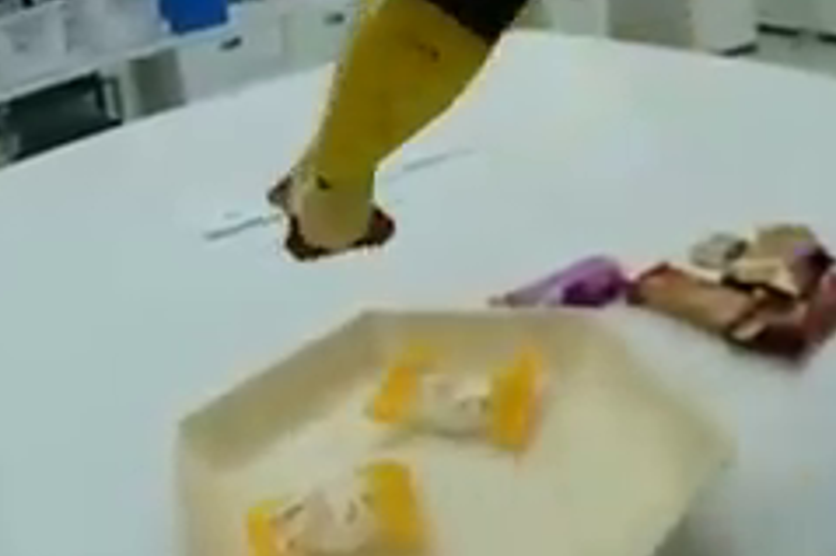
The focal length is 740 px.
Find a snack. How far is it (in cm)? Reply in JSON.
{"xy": [494, 407], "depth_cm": 31.5}
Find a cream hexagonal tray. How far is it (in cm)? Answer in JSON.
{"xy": [540, 536], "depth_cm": 26.5}
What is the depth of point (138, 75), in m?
2.712
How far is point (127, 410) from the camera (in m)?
0.363
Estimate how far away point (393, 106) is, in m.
0.165
